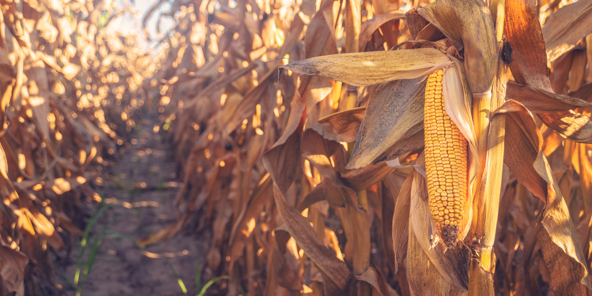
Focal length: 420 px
Query: Is the spot at pixel (571, 20) at a shallower depth than the corn cob?
a. Yes b. No
Result: b. No
Query: Distance of the spot at pixel (378, 150) from the lens?
a. 49.2 cm b. 28.1 cm
Result: a. 49.2 cm
Query: How far is it from the corn cob at (444, 163) over to the spot at pixel (446, 71)?
a. 10.8 cm b. 4.9 cm
Result: a. 10.8 cm
Query: How much is the distance from the spot at pixel (378, 150) to the dried husk leaf at (372, 65)?
a. 5.4 cm b. 9.8 cm
Result: b. 9.8 cm
Query: How far back from the lens is the dried husk leaf at (372, 65)?
a. 47.3 cm b. 31.7 cm
Result: a. 47.3 cm
Query: Tell me how far into the scene the spot at pixel (400, 243) sits, measured from the camera.
a. 30.8 cm b. 53.8 cm
Result: b. 53.8 cm
Query: distance from camera to the spot at pixel (446, 71)?
a. 31.2 cm b. 71.5 cm c. 47.2 cm d. 108.2 cm
Result: c. 47.2 cm
